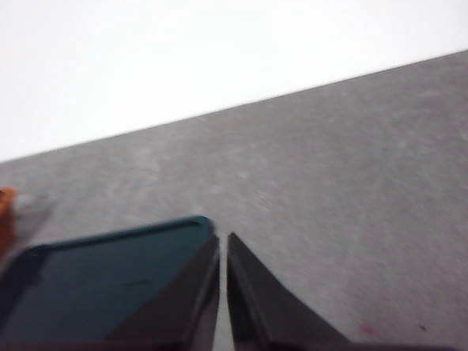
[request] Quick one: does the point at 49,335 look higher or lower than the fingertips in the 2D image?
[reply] Lower.
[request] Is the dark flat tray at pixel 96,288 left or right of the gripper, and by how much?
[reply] Left by 13.2 cm.
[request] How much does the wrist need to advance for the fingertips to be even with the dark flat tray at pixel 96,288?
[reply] 20.0 cm.
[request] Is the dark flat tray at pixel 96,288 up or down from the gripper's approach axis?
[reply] Down.
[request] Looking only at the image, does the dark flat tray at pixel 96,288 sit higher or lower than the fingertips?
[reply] Lower.
